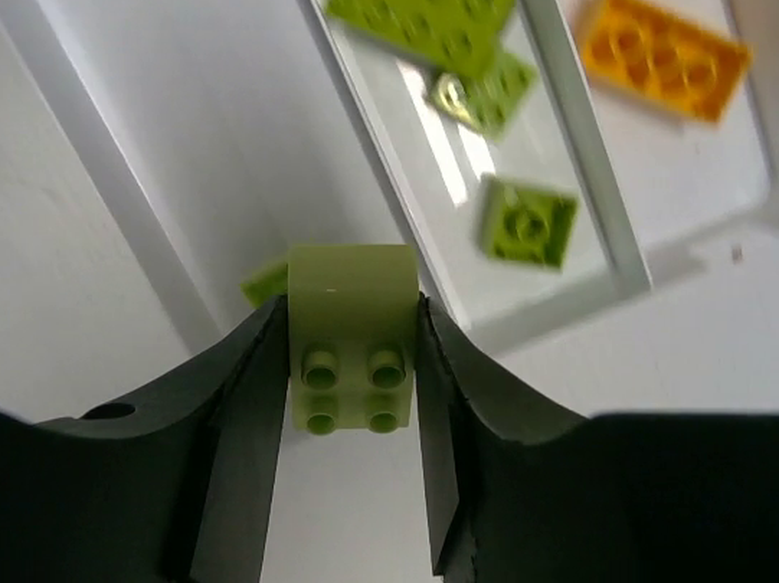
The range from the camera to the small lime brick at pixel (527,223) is 234 mm.
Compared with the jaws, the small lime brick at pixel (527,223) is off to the right.
